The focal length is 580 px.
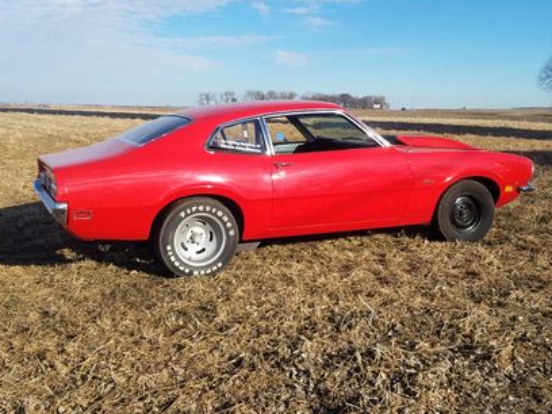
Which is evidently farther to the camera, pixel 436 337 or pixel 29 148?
pixel 29 148

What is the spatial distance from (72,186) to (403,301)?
2647mm

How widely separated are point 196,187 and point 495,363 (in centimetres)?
255

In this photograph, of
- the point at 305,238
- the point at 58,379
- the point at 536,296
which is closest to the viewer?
the point at 58,379

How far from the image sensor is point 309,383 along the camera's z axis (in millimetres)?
3242

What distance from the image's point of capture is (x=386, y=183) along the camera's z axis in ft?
17.3

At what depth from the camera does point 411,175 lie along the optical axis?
17.6 feet

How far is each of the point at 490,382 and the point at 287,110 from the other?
9.77ft

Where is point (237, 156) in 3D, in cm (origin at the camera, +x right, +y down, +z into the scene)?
(-33, -43, 495)

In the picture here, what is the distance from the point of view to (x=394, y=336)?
3779 mm

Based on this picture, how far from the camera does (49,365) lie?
3.54 meters

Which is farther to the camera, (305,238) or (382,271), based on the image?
(305,238)

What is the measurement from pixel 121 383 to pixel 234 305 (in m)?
1.20

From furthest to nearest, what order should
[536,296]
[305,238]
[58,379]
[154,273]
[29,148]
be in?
1. [29,148]
2. [305,238]
3. [154,273]
4. [536,296]
5. [58,379]

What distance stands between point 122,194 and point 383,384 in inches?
98.1

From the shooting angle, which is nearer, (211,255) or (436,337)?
(436,337)

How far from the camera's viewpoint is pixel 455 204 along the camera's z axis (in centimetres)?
572

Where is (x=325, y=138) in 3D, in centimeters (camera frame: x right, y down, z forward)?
(48, -66, 563)

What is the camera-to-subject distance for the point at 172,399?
313cm

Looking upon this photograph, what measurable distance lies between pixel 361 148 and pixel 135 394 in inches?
122

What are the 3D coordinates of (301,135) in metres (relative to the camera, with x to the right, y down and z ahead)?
(0.25, -0.71, 5.80)

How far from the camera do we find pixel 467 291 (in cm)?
451

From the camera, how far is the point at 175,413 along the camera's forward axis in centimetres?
300
